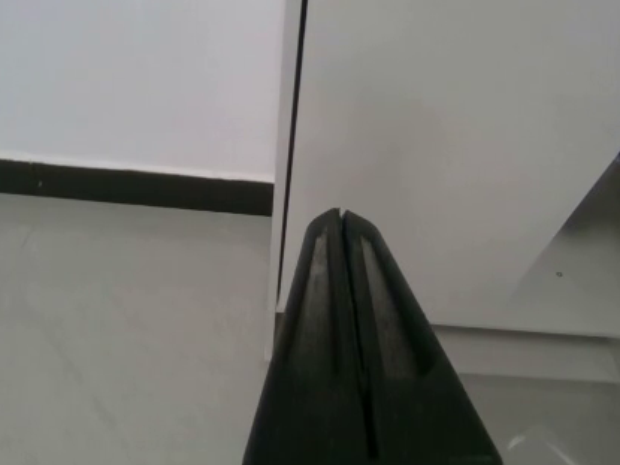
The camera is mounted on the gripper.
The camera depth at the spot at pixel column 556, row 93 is 23.8 cm.
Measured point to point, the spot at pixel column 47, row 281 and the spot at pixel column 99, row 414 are 15.6 cm apart.
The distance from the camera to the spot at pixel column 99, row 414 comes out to 42.2 cm.
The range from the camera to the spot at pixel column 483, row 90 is 23.8 cm.
